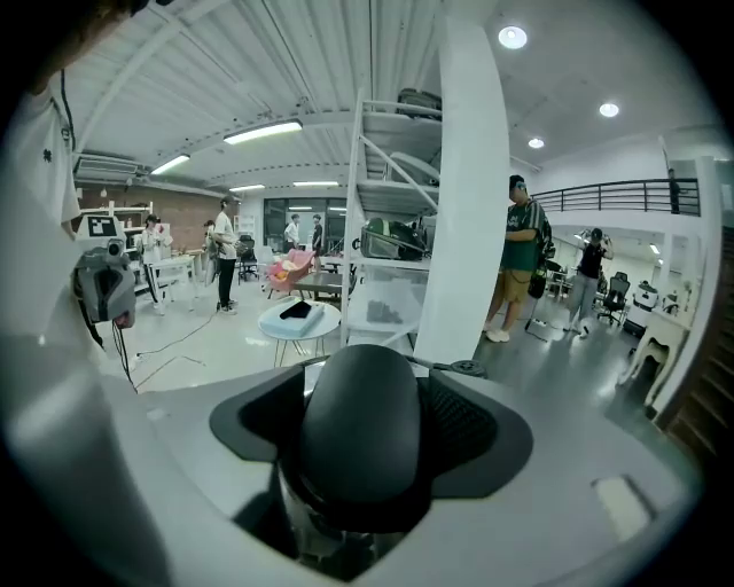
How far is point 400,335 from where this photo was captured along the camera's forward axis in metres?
1.032

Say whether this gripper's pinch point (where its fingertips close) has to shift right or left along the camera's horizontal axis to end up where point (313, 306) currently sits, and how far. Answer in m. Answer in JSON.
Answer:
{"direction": "left", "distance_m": 0.329}

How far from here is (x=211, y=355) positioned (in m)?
1.361

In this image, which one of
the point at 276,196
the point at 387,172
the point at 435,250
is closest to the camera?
the point at 435,250

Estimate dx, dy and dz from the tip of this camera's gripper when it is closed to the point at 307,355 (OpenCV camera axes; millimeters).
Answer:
(-586, 632, 1515)

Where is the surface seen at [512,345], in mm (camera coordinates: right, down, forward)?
(1551, 624, 1494)

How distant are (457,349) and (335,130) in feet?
11.034

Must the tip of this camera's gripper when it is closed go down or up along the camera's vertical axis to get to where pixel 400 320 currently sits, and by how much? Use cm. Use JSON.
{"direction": "down", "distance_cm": 16.5}

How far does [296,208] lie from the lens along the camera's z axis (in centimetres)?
530.1

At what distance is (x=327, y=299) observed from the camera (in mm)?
2404

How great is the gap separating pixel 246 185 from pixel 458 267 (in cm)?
643.8

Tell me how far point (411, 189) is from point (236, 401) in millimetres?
1045

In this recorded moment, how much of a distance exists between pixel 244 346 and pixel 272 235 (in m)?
5.146

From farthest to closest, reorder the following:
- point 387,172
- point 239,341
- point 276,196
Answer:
point 276,196, point 239,341, point 387,172

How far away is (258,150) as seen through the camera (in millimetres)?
2753

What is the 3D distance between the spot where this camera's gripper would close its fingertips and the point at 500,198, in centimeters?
85.6

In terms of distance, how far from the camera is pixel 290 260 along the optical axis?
3119 millimetres

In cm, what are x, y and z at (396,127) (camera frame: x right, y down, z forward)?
(17.9, -98.8, 84.1)

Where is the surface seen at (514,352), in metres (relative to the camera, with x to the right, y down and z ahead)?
(1.486, 0.658, 1.386)

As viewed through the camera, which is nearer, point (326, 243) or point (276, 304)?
point (276, 304)

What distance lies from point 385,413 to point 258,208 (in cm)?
700.6

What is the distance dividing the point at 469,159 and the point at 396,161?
0.469 metres

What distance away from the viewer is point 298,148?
2.834 m

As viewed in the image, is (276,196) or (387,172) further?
(276,196)

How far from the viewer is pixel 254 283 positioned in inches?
146.49

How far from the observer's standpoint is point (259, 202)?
515.7cm

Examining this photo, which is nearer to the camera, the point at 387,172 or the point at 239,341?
the point at 387,172
